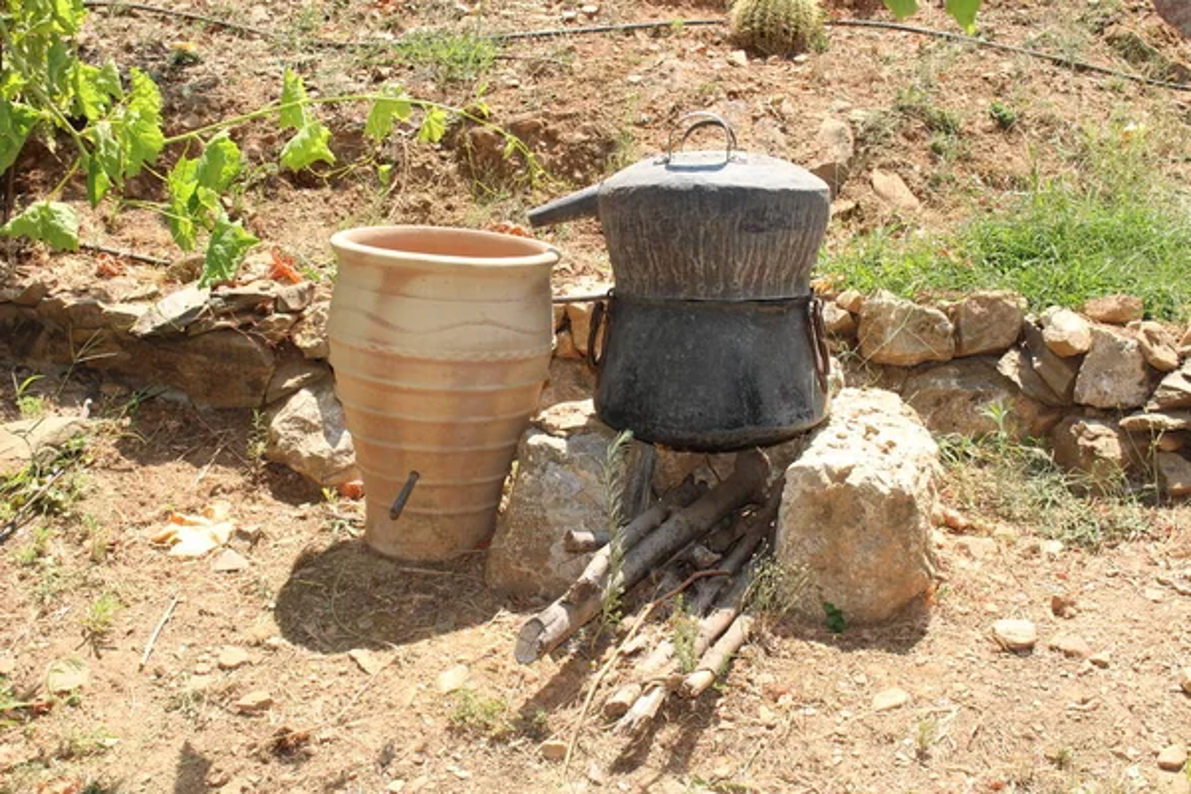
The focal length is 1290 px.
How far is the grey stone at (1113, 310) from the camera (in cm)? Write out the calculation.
Edge pixels: (1083, 310), (1144, 310)
Real size ≈ 20.8 cm
Apparent size = 1144 - 1083 = 61 px
Distance = focal length · real size / apparent size = 1290 · 20.8 / 61 = 439.9 cm
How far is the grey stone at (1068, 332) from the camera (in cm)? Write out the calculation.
Edge pixels: (1041, 332), (1091, 332)
Real size ≈ 16.9 cm
Apparent size = 1091 - 1041 = 50 px
Distance = focal length · real size / apparent size = 1290 · 16.9 / 50 = 436.0 cm
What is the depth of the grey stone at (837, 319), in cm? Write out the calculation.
Edge pixels: (835, 301), (835, 338)
Real size ≈ 12.9 cm
Apparent size = 338 - 301 = 37 px
Distance = focal length · real size / apparent size = 1290 · 12.9 / 37 = 449.8 cm
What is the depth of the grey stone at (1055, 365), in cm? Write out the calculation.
Edge pixels: (1025, 321), (1073, 402)
Real size ≈ 31.5 cm
Apparent size = √((1073 - 1025)² + (402 - 321)²) = 94 px
Distance = focal length · real size / apparent size = 1290 · 31.5 / 94 = 432.3 cm
